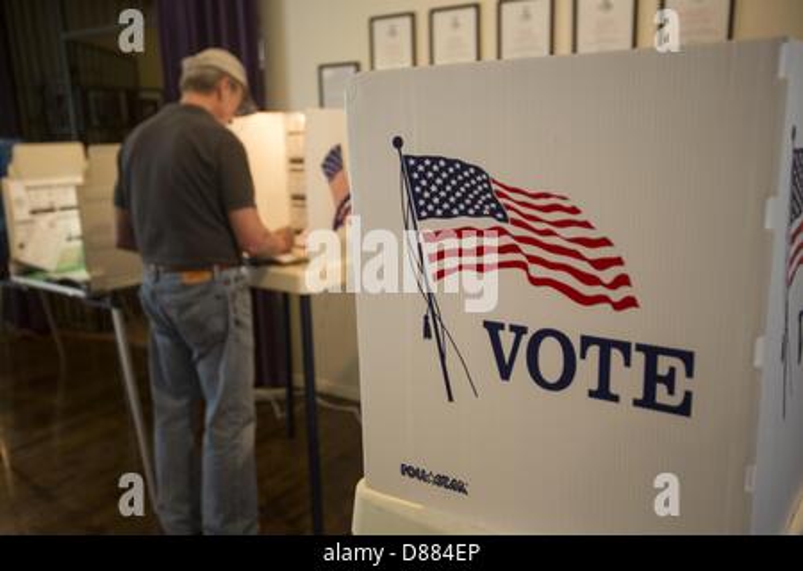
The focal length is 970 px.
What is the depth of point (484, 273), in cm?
183.7
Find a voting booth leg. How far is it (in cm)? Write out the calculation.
Location: (311, 416)
Endpoints: (306, 297), (318, 534)
Size in the image = √((318 − 306)² + (534 − 297)²) = 237 px
Physical size ≈ 83.1 cm
Distance from the camera = focal length × physical size / size in the image = 970 × 83.1 / 237 = 340.1 cm
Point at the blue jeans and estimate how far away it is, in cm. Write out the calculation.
Location: (191, 382)
Endpoints: (195, 284), (211, 532)
Size in the image = √((211 − 195)² + (532 − 284)²) = 249 px
Physical size ≈ 86.1 cm
Distance from the camera = focal length × physical size / size in the image = 970 × 86.1 / 249 = 335.4 cm
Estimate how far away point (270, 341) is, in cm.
498.6
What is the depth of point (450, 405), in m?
1.893
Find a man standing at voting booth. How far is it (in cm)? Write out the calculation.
Location: (197, 295)
Endpoints: (190, 59), (207, 530)
Size in the image = √((207 − 190)² + (530 − 59)²) = 471 px
Physical size ≈ 157.5 cm
Distance from the camera = focal length × physical size / size in the image = 970 × 157.5 / 471 = 324.4 cm
